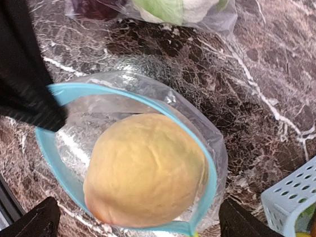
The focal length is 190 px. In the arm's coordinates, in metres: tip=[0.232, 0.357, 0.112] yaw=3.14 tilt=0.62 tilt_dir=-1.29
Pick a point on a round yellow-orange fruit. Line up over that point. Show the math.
Round yellow-orange fruit: at (144, 169)
Spot straight below the gripper: (139, 211)
Gap right in the picture ≈ 0.004 m
Gap up in the picture ≈ 0.024 m
Picture right, in the arm's axes = (cos(yaw), sin(yaw)) = (cos(3.14), sin(3.14)) = (-1.000, 0.002)
Picture up, in the arm's axes = (-sin(yaw), cos(yaw)) = (-0.002, -1.000)
Move = gap right × picture right + gap up × picture up = 0.004 × (-1.000, 0.002) + 0.024 × (-0.002, -1.000) = (-0.004, -0.024) m
Goal = tip + move = (0.232, 0.357) + (-0.004, -0.024) = (0.228, 0.333) m
Length of the move = √((-0.004)² + (-0.024)²) = 0.024 m
Lined up already (within 0.02 m)? 0.024 ≥ 0.02, so no
